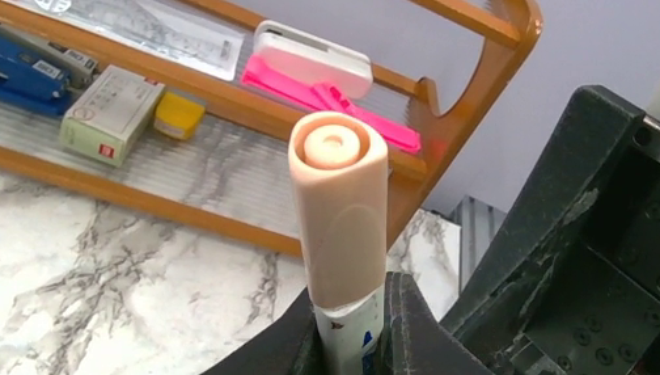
**Question:** Is pixel (266, 205) more in the foreground than pixel (320, 72)? Reply YES or NO.
**Answer:** NO.

**Question:** Roughly how far is pixel (220, 177) from pixel (320, 173) in the actual scene in millimeters?
**Answer:** 544

**Question:** I'd like the distance from the camera to pixel (320, 173). Measure in millimeters.
**Answer:** 69

**Question:** Any idea how far pixel (101, 236) is from pixel (406, 307) in millimeters?
**Answer:** 440

**Question:** Work out how far pixel (406, 307) is from the camera's viewpoint. Measure in millimeters.
**Answer:** 112

